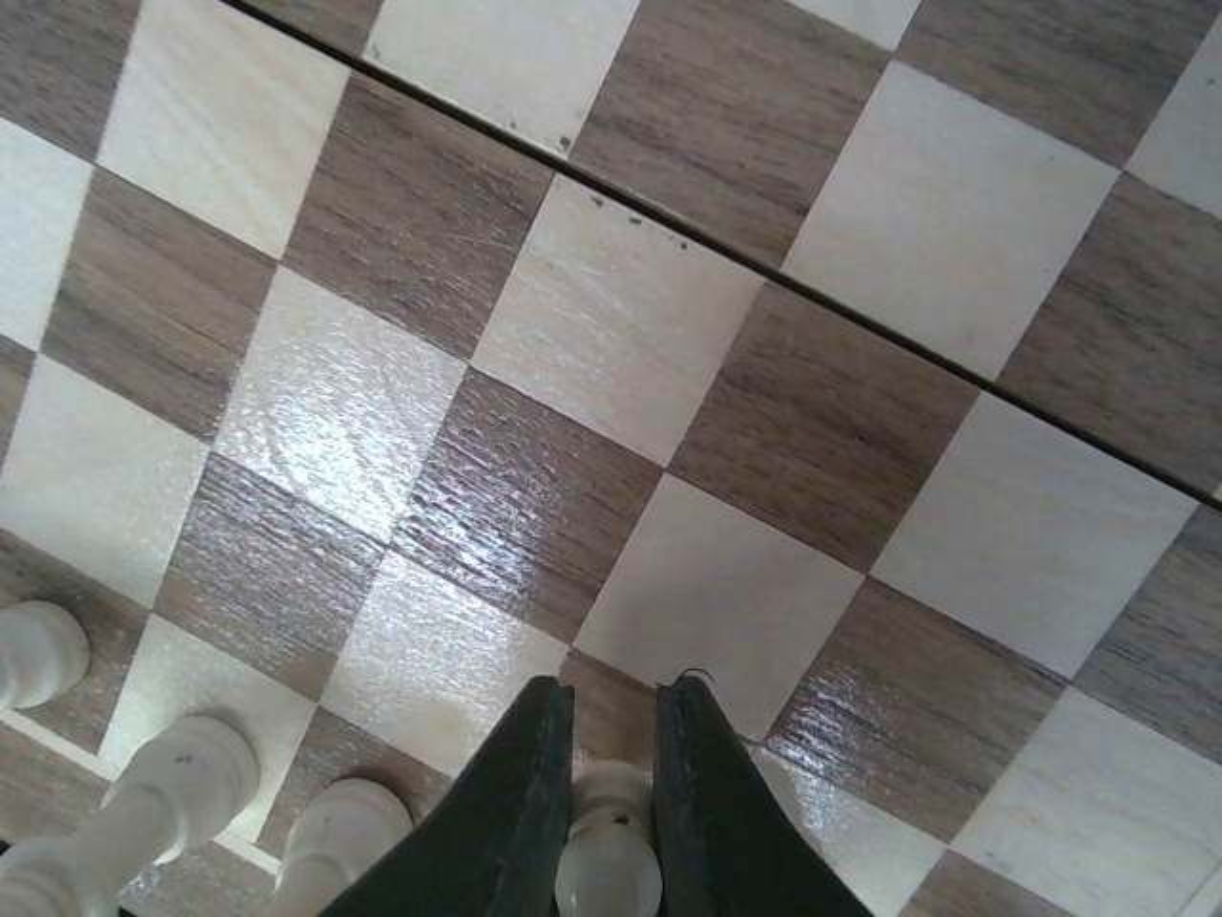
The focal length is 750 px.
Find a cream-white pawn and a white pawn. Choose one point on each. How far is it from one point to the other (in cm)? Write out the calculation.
Cream-white pawn: pixel (44, 648), depth ~ 11.5 cm
White pawn: pixel (193, 778), depth ~ 11.0 cm
Difference across the image ~ 3.1 cm
Depth difference = 11.5 - 11.0 = 0.5 cm
Total distance = sqrt(difference across the image**2 + depth difference**2) = sqrt(3.1**2 + 0.5**2) = 3.1 cm
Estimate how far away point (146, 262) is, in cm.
10.7
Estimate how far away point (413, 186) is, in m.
0.100
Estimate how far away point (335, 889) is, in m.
0.103
